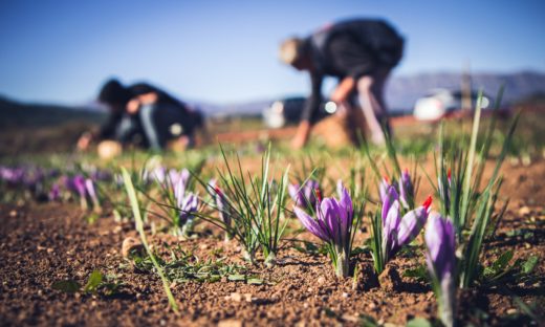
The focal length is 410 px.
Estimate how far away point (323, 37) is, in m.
3.448
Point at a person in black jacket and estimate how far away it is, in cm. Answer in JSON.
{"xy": [350, 66], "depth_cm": 325.9}
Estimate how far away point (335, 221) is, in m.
1.169
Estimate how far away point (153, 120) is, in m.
4.855
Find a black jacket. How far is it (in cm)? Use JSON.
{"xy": [349, 53], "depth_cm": 325.7}
